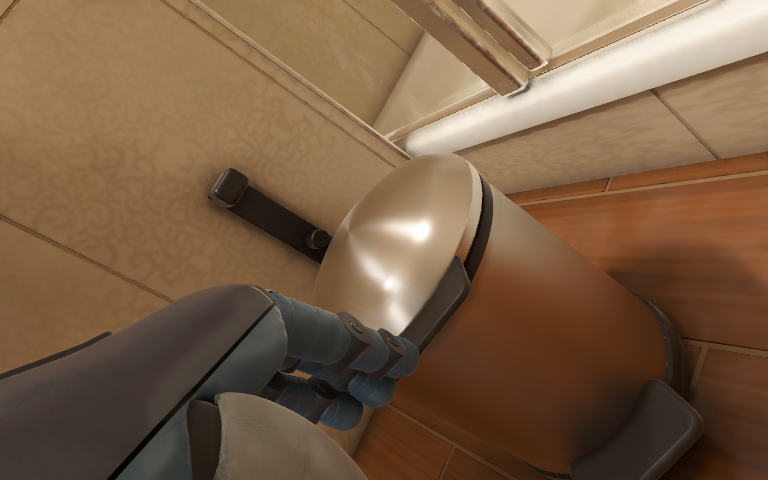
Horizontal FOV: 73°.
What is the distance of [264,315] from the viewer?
0.359ft

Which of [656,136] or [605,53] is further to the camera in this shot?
[656,136]

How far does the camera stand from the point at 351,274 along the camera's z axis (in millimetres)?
323

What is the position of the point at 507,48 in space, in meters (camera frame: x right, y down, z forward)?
(0.117, -0.181, 0.490)

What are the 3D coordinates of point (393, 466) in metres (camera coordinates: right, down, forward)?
(0.011, 0.269, 0.616)

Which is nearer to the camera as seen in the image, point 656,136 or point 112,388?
point 112,388

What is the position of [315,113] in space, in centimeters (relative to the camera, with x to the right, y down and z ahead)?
(-9.1, -16.8, 68.8)

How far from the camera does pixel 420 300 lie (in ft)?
0.947

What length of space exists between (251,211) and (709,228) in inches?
18.94

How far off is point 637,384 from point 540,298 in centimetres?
10.6

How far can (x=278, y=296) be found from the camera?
12.8 centimetres

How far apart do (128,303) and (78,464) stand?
58.8 centimetres

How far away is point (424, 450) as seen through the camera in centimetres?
58.5

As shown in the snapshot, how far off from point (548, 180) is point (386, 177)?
0.333m

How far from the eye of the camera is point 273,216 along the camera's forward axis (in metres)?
0.648

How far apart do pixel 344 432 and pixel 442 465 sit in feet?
0.610

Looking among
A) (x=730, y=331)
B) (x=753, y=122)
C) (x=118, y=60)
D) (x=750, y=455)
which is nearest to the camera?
(x=750, y=455)

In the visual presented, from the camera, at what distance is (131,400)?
0.067m

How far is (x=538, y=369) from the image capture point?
325 millimetres

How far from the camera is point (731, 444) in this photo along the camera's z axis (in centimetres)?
34.0

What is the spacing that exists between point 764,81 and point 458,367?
0.991 feet

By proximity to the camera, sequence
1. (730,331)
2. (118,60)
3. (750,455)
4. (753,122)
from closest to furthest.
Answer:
(750,455) < (730,331) < (753,122) < (118,60)

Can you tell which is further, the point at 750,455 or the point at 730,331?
the point at 730,331
